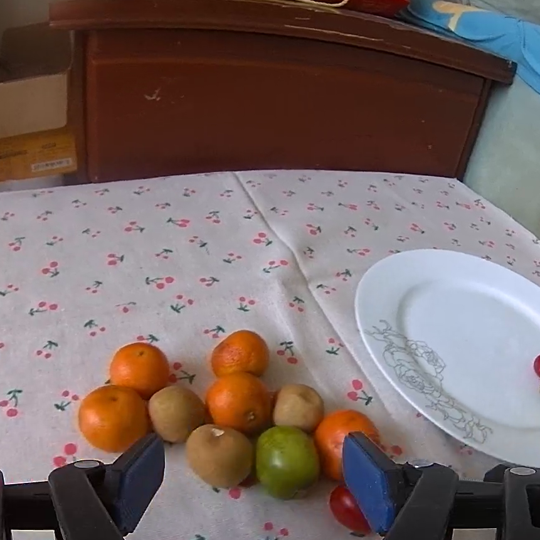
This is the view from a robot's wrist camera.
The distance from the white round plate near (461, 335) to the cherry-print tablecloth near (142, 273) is 21.8 cm.
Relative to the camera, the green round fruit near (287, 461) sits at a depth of 18.9 cm.
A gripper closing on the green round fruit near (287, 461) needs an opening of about 2.8 cm.
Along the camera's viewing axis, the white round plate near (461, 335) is 29.3 cm out.
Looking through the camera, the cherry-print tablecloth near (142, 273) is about 30.5 cm away.
